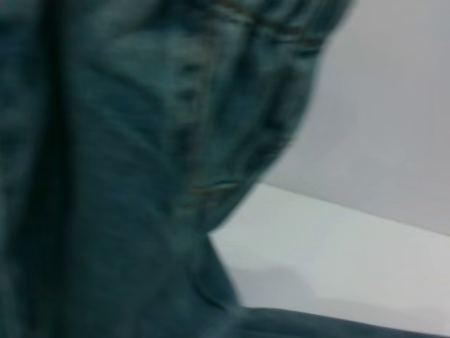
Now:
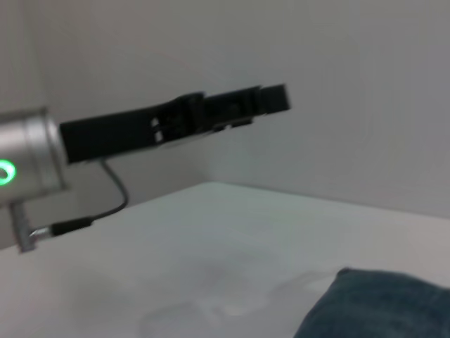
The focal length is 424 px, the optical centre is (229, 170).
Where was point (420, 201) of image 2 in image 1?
[293, 177]
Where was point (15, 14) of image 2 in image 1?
out of view
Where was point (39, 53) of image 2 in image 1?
out of view
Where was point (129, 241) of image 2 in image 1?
out of view
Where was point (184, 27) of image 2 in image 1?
out of view
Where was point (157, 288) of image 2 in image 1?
out of view
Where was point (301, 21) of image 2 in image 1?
out of view
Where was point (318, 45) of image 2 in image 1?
out of view
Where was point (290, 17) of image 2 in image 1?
out of view
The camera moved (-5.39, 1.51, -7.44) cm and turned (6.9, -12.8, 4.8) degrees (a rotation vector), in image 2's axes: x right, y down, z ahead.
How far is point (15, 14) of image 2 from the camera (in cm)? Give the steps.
Match in image 1: out of view, so can't triangulate
Estimated depth ≈ 117.4 cm
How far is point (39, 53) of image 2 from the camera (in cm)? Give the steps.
Match in image 1: out of view, so can't triangulate
Estimated depth ≈ 125.4 cm
